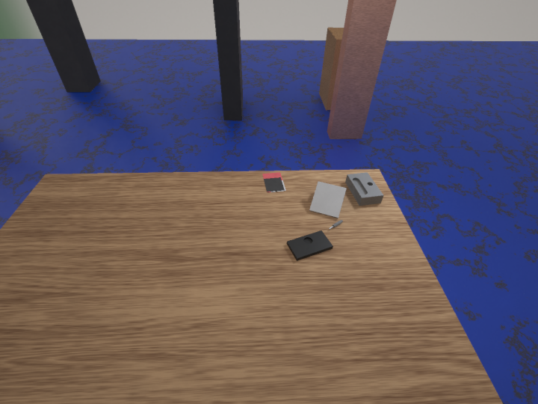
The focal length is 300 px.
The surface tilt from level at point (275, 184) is 0 degrees.
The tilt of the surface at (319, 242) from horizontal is 0 degrees.
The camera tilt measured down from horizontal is 42 degrees.
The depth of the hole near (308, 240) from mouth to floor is 0.5 cm.
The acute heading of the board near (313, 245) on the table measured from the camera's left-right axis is 23 degrees.
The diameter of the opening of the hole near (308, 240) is 2.0 cm.
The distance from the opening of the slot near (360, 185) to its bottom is 0.7 cm.
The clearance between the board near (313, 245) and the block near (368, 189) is 14.9 cm.
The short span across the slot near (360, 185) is 1.9 cm.
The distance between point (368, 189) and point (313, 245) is 24.3 cm.
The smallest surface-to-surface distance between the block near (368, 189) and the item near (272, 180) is 17.8 cm.
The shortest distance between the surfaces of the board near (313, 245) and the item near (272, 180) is 17.3 cm.
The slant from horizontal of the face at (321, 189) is 33 degrees.
